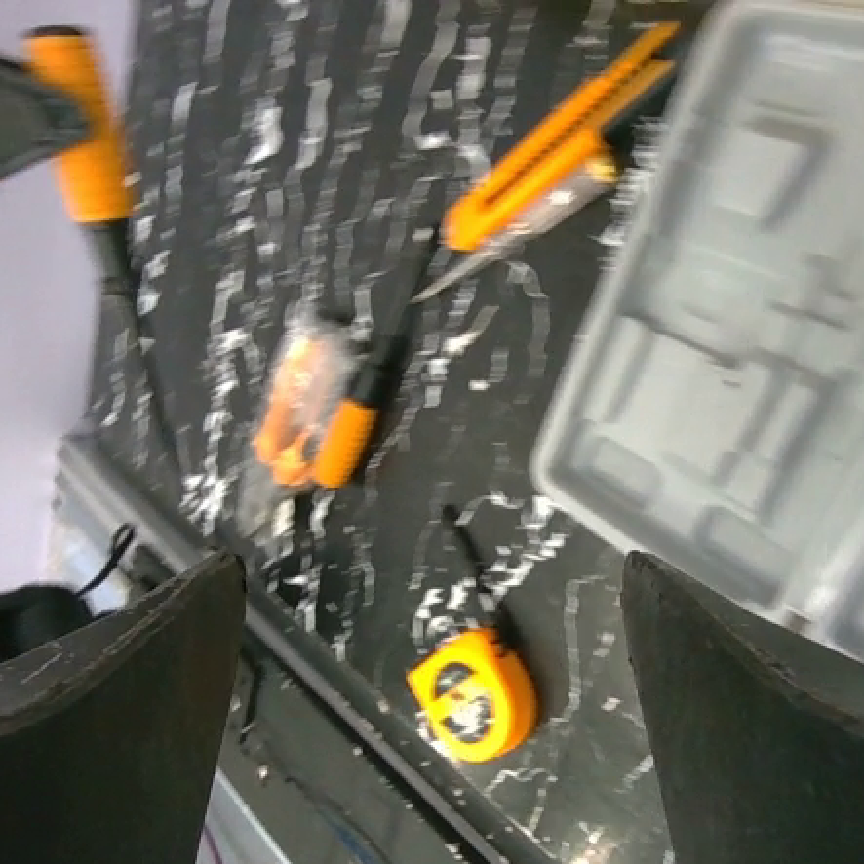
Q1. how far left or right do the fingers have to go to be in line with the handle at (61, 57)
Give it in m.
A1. left: 0.111 m

